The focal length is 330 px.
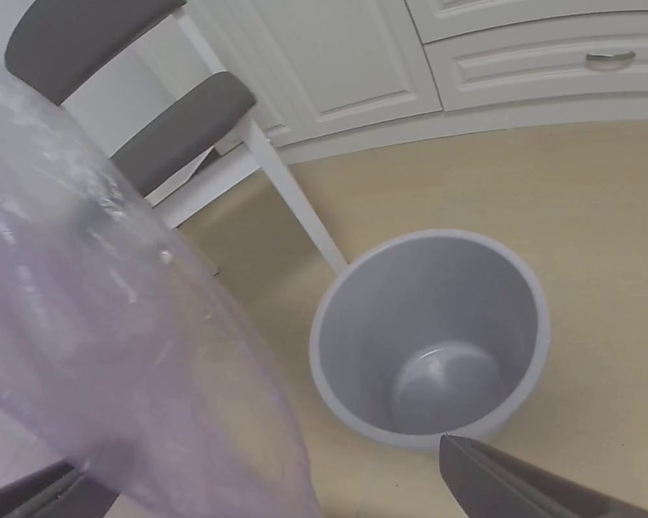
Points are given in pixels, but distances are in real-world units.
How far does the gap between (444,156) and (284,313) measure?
1.814 ft

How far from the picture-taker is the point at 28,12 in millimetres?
416

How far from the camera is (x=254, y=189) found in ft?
3.851

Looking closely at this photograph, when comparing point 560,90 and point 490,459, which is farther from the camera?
point 560,90

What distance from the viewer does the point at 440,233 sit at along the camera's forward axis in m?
0.361

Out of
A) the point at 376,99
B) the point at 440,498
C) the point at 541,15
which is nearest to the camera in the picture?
the point at 440,498

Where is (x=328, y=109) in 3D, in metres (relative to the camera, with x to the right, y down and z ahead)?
(0.018, -0.421, 0.907)

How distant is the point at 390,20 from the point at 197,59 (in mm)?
564

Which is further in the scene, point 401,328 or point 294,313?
point 294,313

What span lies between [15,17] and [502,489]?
4.732ft

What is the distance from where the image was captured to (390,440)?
9.51 inches

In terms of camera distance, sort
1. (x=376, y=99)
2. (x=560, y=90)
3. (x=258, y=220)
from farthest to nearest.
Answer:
(x=258, y=220) > (x=376, y=99) > (x=560, y=90)

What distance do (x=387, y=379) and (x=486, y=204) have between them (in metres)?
0.418

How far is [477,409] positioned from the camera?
43.1 centimetres

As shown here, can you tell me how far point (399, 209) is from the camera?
30.31 inches

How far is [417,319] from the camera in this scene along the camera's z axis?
46.1 centimetres

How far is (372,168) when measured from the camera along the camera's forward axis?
0.925 m

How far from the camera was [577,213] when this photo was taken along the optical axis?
0.549m

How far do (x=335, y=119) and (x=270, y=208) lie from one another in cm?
33.3

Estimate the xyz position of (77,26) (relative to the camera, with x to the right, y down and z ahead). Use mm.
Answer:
(-459, -465, 466)

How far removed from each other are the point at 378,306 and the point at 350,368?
3.38 inches

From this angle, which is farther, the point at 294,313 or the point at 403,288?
the point at 294,313

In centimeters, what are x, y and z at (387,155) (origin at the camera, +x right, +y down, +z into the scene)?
(18.2, -28.9, 92.8)
